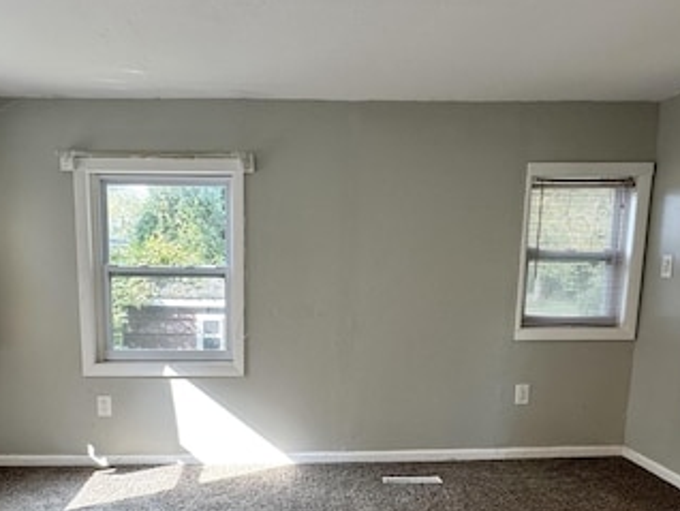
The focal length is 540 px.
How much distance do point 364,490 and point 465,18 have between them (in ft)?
7.66

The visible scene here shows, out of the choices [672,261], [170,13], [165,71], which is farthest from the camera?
[672,261]

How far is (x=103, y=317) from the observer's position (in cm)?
322

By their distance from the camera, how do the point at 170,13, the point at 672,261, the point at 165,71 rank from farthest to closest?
the point at 672,261 → the point at 165,71 → the point at 170,13

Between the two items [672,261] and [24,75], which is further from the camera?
[672,261]

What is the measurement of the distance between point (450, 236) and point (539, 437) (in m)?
1.46

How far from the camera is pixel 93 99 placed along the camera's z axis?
319 centimetres

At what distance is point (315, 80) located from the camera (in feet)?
9.90

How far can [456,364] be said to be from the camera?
3.45 m

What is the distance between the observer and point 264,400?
3283 mm

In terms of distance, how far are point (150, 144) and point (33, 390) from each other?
5.44 feet

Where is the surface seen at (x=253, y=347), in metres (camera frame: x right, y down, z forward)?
(-0.55, 0.59, 3.28)

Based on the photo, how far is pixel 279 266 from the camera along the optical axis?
3304 millimetres

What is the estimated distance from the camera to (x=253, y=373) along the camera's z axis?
3.28 m

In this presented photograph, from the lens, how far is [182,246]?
3.29 m

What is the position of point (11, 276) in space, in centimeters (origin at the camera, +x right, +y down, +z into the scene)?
(-197, 14, 310)

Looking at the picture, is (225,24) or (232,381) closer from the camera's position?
(225,24)

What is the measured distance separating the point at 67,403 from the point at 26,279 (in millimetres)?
790

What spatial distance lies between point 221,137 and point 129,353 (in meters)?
1.43

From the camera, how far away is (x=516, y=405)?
138 inches

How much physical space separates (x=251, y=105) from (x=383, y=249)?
1.15 m

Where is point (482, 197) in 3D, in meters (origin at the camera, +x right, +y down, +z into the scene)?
(0.84, -0.32, 3.47)

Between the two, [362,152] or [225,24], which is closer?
[225,24]
